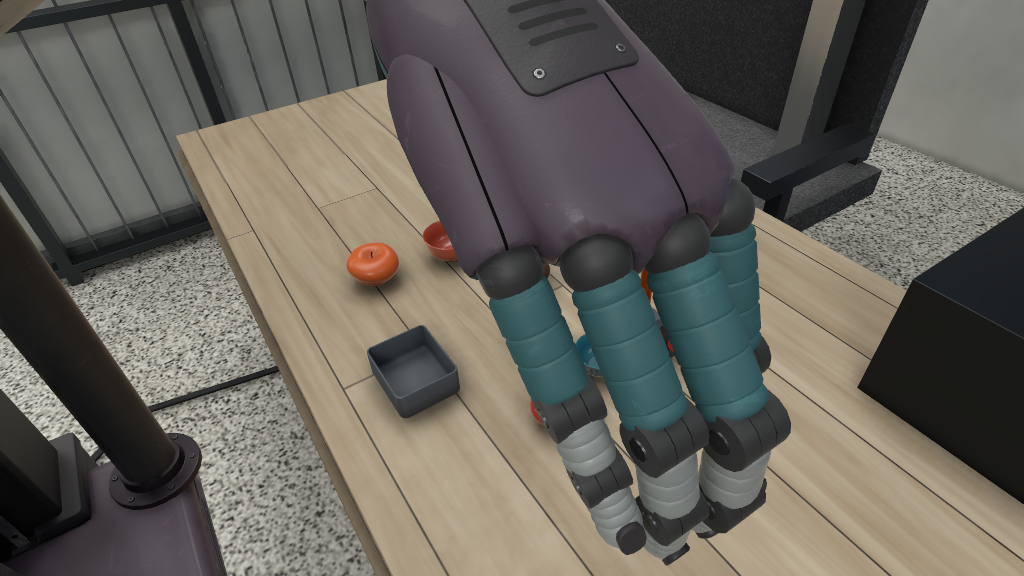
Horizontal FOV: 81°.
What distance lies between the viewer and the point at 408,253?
118.4cm

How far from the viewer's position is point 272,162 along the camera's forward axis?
1487mm

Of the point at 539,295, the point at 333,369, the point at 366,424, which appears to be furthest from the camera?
the point at 333,369

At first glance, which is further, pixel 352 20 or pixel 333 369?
pixel 352 20

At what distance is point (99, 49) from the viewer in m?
2.082

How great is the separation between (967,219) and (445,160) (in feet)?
9.688

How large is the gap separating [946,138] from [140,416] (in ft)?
10.660

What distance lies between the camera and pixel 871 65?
1598 millimetres

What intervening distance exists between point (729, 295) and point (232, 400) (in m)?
1.993

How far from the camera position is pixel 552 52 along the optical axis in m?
0.140

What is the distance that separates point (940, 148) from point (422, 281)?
275.2 centimetres

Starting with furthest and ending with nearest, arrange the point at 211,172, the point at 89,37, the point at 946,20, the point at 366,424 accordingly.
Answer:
1. the point at 946,20
2. the point at 89,37
3. the point at 211,172
4. the point at 366,424

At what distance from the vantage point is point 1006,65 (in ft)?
7.969

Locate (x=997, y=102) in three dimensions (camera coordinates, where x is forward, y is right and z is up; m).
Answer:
(2.503, 2.012, 0.769)

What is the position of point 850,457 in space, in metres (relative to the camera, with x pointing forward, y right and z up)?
(0.805, 0.451, -0.226)

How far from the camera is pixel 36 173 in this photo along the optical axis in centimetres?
217.5

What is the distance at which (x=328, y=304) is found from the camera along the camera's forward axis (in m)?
1.080

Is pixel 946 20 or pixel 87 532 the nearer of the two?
pixel 87 532

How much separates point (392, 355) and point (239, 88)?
191.2 cm

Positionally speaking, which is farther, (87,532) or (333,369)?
(333,369)

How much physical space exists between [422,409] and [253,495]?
1003 millimetres

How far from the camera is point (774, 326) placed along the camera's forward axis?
0.994 metres

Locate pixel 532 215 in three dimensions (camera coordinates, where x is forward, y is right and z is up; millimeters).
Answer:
(135, 5, 16)
